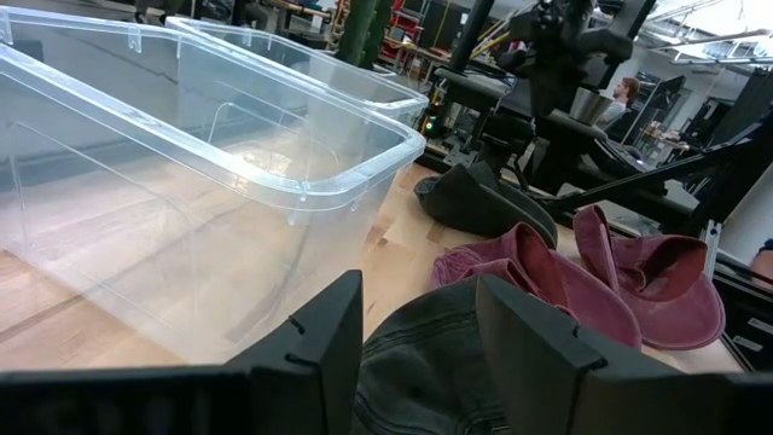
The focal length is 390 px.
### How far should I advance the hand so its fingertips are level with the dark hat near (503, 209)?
Approx. 32.3 centimetres.

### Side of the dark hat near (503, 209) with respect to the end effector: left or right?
Right.

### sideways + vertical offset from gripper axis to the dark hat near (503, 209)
Right by 11.6 centimetres, down by 8.3 centimetres.

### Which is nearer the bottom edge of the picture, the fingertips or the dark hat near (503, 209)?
The fingertips.

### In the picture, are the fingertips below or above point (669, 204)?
Below.

